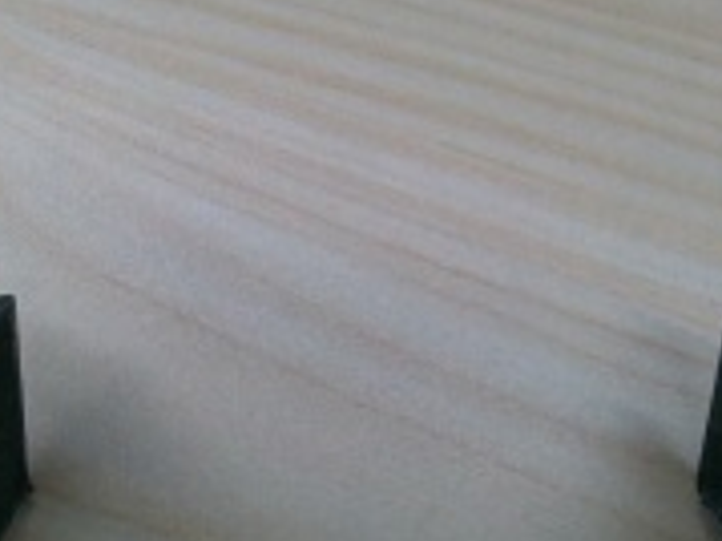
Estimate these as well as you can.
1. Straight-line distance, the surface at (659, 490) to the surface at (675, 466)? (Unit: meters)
0.004 m
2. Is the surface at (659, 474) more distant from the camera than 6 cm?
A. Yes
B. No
A
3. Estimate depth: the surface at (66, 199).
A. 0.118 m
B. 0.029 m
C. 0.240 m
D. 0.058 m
A
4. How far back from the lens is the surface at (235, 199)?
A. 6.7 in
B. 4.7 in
B
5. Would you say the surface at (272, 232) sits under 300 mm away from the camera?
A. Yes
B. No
A
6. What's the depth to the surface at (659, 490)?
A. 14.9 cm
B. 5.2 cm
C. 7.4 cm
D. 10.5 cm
D
